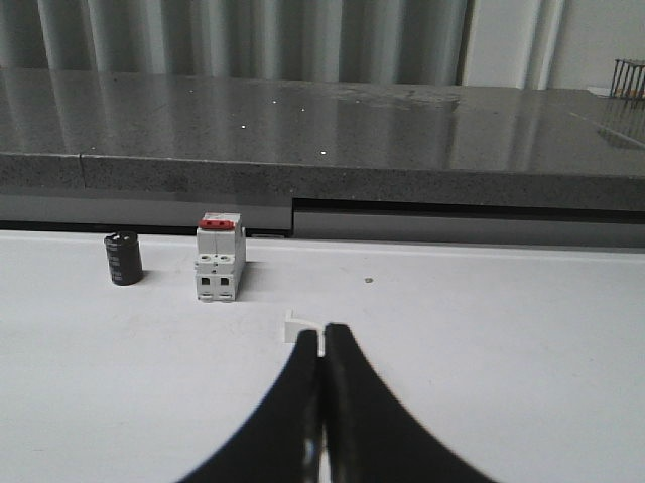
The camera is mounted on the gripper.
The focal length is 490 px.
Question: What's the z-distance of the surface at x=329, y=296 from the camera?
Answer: Around 48.5cm.

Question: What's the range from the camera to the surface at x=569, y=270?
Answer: It's roughly 54.7cm from the lens.

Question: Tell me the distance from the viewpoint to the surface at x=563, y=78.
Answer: The camera is 104.7cm from the surface at x=563, y=78.

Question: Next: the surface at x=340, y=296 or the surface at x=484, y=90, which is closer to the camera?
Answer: The surface at x=340, y=296 is nearer the lens.

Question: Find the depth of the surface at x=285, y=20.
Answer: About 98.9cm.

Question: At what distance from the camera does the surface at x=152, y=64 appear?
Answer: Its depth is about 103.2cm.

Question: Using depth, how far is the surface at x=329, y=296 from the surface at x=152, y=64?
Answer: Looks like 76.7cm.

